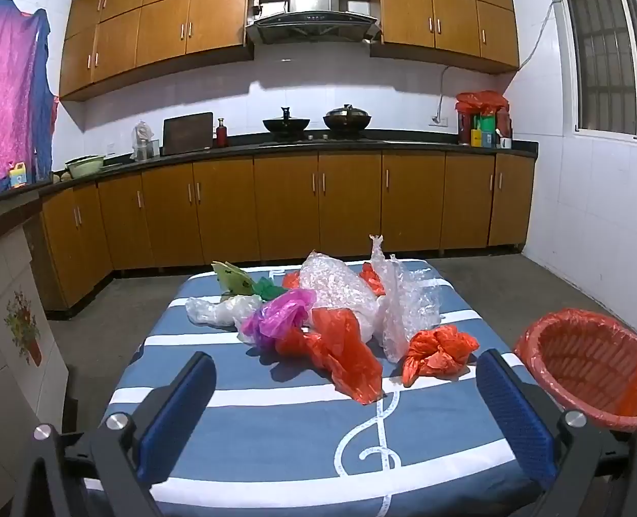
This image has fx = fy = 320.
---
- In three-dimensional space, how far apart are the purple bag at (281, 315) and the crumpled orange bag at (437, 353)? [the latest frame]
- 7.6 inches.
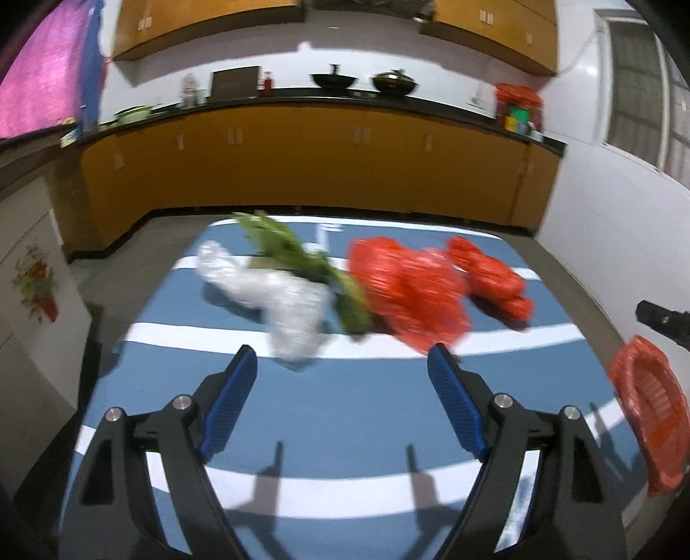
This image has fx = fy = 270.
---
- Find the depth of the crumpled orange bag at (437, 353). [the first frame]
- 13.8 inches.
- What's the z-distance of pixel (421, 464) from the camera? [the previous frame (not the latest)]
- 9.2 inches.
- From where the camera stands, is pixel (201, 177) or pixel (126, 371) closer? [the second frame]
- Pixel (126, 371).
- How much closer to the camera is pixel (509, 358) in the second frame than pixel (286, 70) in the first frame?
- 71.4 inches.
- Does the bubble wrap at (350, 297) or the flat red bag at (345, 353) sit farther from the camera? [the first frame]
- The bubble wrap.
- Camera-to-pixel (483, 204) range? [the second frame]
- 63.9 inches.
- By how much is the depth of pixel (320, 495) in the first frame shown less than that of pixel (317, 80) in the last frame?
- 44.6 inches.
